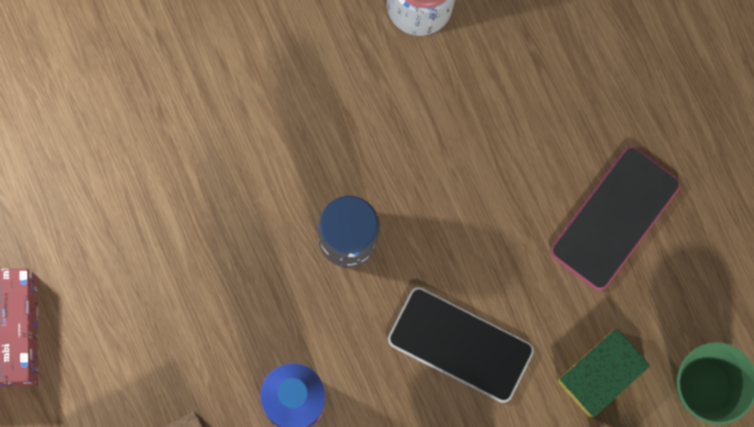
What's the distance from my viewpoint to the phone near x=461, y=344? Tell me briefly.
2.10 meters.
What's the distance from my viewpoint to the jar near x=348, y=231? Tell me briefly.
2.01 meters.
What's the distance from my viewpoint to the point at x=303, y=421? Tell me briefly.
1.97 meters.
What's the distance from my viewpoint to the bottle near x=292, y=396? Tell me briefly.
1.93 meters.
